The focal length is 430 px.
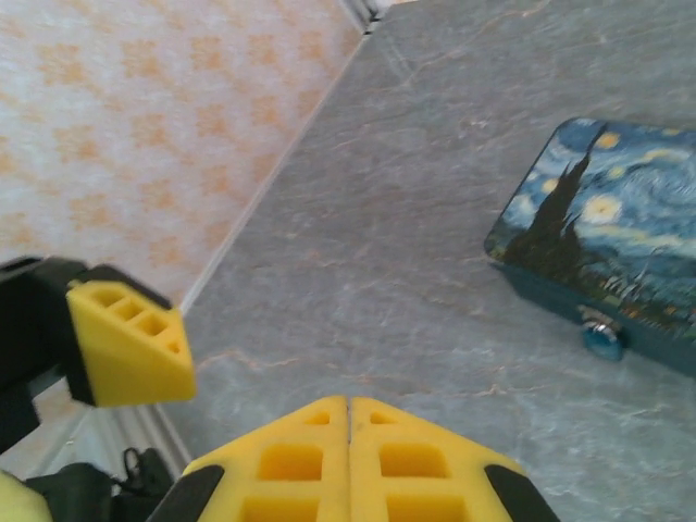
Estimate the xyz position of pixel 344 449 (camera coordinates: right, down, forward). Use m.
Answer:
(-0.001, 0.031, 0.068)

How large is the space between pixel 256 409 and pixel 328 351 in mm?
108

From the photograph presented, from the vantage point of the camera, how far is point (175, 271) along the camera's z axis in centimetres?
70.2

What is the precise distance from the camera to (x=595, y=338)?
285 millimetres

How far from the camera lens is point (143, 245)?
2.151 feet

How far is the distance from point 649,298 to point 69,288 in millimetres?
287

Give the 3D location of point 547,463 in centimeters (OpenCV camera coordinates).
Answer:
(13.4, 14.2, 29.0)

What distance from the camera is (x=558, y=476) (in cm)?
28.3

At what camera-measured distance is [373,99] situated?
0.60 metres

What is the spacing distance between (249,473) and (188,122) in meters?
0.67

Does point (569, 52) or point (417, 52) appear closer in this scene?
point (569, 52)

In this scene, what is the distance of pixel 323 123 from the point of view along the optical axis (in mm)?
648

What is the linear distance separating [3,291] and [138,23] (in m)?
0.53

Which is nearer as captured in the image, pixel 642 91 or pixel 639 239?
pixel 639 239

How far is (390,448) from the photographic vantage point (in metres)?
0.07

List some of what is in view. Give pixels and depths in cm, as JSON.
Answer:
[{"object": "padlock", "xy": [600, 336], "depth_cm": 27.8}, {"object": "starry-night box", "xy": [609, 208], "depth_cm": 26.9}]

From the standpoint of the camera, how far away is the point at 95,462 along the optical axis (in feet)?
1.91

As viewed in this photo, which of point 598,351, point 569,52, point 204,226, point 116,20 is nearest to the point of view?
point 598,351
